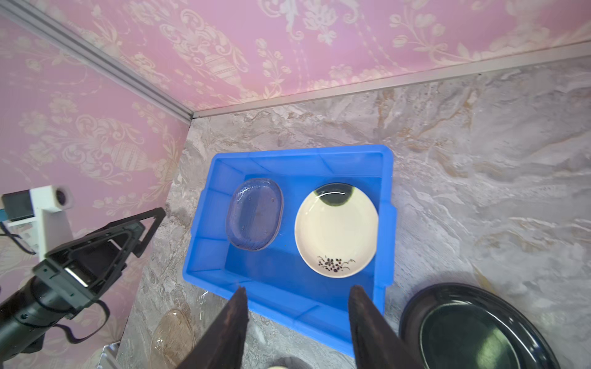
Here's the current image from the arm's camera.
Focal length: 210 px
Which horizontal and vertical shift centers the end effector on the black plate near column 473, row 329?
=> Right: 22.1 cm and down: 18.3 cm
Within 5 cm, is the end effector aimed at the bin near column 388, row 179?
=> Nope
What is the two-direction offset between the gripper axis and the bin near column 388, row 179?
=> Right: 11.8 cm and down: 2.9 cm
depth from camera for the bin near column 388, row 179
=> 26.8 cm
